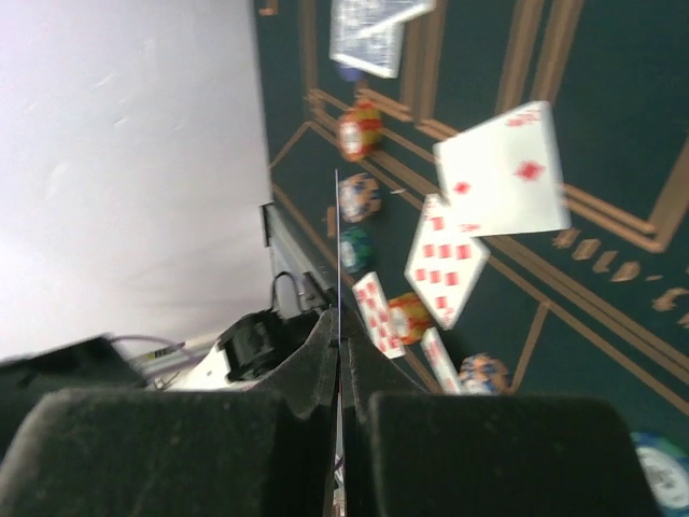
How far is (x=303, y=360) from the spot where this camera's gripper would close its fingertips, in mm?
53

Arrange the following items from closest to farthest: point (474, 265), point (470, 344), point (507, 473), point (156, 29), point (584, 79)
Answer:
point (507, 473), point (584, 79), point (474, 265), point (470, 344), point (156, 29)

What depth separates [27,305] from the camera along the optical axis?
2.322ft

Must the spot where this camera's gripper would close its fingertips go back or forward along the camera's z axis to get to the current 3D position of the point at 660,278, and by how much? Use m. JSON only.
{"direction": "forward", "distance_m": 0.020}

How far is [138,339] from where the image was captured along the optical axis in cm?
84.1

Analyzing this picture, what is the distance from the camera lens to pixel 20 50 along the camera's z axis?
52.5 centimetres

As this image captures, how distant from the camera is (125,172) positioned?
658 mm

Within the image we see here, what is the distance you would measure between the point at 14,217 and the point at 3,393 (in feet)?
1.478

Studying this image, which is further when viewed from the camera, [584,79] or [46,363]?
[46,363]

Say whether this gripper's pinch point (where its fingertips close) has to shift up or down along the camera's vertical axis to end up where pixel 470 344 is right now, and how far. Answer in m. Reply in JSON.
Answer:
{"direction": "down", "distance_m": 0.039}

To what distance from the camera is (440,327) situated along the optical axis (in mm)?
335

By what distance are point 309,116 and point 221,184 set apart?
12.49 inches

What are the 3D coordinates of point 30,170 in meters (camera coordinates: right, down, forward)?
(-0.454, -0.133, 0.602)

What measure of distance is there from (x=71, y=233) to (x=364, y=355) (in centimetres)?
73.0

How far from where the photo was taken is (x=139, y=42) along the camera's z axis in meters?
0.572

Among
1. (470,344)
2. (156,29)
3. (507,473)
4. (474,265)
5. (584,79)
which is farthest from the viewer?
(156,29)

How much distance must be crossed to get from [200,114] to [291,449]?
0.698 metres

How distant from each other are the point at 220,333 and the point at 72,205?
1.313 ft

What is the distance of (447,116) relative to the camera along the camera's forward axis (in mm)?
263

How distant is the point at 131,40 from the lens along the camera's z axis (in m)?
0.566

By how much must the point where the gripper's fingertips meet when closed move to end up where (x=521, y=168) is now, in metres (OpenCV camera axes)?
(0.094, -0.069, 0.070)

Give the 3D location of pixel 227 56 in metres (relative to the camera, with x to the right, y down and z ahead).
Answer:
(-0.175, -0.308, 0.627)

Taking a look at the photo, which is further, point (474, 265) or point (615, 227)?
point (474, 265)

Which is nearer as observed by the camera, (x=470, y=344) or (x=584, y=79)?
(x=584, y=79)

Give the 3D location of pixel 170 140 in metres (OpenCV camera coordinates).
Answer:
(-0.274, -0.192, 0.660)

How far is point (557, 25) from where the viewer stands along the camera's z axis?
0.181m

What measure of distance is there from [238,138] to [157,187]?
15.6 centimetres
